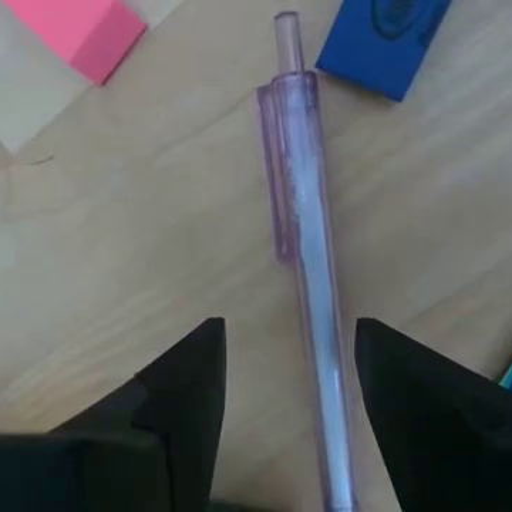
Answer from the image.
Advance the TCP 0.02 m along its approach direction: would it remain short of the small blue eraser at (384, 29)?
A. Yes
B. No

B.

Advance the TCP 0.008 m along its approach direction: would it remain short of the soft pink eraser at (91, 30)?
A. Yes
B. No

A.

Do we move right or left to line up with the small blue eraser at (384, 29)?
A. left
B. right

B.

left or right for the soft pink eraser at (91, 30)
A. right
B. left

B.

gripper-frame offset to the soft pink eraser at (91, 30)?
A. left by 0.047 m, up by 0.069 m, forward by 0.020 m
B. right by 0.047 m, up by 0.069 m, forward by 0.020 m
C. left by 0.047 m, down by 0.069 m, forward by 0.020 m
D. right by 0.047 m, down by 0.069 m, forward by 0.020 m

A.

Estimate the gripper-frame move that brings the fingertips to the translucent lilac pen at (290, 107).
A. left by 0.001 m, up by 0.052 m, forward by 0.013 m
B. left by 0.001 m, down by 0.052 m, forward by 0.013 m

A.

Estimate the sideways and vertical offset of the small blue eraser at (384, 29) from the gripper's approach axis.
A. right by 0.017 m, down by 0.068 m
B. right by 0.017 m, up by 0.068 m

B.

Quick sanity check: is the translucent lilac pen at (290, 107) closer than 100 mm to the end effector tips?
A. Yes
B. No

A.

